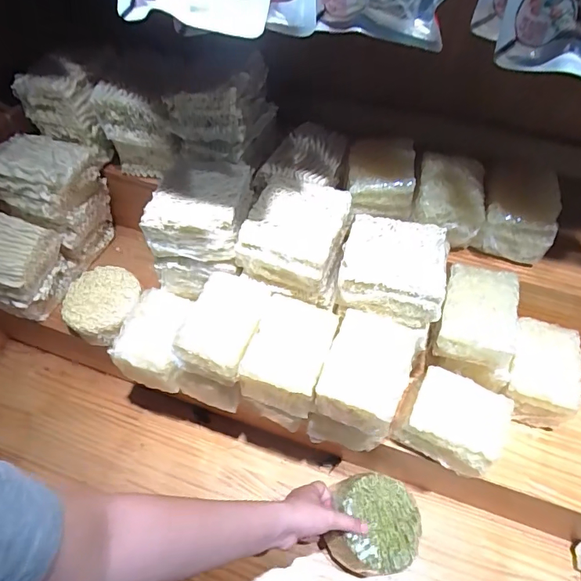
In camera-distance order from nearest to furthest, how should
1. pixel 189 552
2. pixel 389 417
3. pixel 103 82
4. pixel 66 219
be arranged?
1. pixel 189 552
2. pixel 389 417
3. pixel 103 82
4. pixel 66 219

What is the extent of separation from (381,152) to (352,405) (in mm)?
357

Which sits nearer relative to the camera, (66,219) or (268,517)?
(268,517)

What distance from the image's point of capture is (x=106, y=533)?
0.332 m

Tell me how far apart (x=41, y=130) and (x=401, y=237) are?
1.860ft

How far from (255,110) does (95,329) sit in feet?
1.266

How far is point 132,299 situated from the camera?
64.9 cm

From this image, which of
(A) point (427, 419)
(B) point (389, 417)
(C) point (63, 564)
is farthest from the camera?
(A) point (427, 419)

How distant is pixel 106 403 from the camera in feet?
2.479

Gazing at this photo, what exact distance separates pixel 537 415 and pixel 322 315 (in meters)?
0.325

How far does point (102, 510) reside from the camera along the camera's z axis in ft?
1.095

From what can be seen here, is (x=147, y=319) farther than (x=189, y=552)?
Yes

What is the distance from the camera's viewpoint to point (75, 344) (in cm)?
80.0

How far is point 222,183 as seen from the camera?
56.5 cm

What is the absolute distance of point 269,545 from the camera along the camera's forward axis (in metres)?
0.479

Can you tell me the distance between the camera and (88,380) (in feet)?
2.564

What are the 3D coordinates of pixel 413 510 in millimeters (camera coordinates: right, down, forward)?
(163, 294, 583)

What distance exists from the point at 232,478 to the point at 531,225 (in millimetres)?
564

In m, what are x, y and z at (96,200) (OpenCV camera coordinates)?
(-0.312, -0.146, 0.703)

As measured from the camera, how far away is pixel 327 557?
62.1 centimetres

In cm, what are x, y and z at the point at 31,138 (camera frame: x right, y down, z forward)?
(-38.9, -22.9, 65.7)

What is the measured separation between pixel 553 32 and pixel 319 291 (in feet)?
1.110

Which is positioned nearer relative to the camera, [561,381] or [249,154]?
[561,381]
